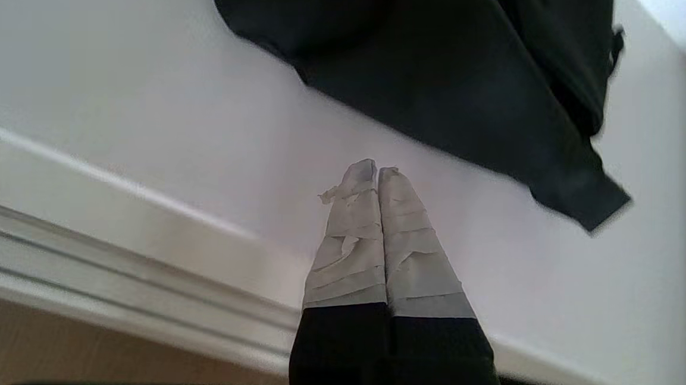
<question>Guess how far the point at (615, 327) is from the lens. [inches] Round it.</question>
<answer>14 inches.</answer>
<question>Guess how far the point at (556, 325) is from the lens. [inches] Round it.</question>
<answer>13 inches.</answer>
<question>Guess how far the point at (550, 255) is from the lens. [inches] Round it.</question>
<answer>13 inches.</answer>
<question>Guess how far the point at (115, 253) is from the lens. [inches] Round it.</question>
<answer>22 inches.</answer>
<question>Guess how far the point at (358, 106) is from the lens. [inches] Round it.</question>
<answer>10 inches.</answer>
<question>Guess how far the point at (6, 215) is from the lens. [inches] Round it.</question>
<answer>19 inches.</answer>
